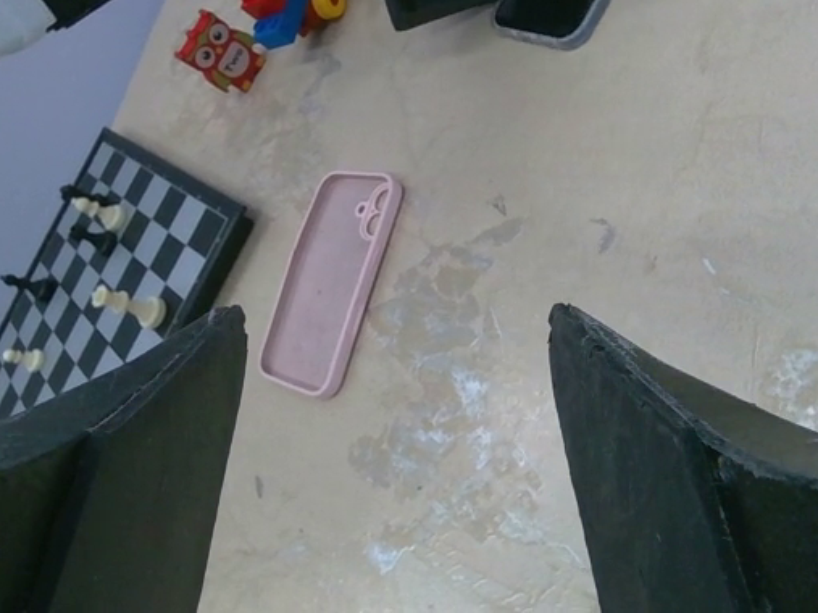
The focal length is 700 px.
How far forward of the tool tip is the phone at <554, 0>, along the tool axis (cm)? No need to be exact. Just the number.
Answer: 32
How far ahead along the tool axis is the pink case at <354, 208> from the TCP (cm)? No need to be exact. Just the number.
Answer: 26
The phone at <554, 0> sits on which side of the fingers, left or right?
Answer: right
Left of the end effector or right of it, where's the pink case at <354, 208>?
Answer: left
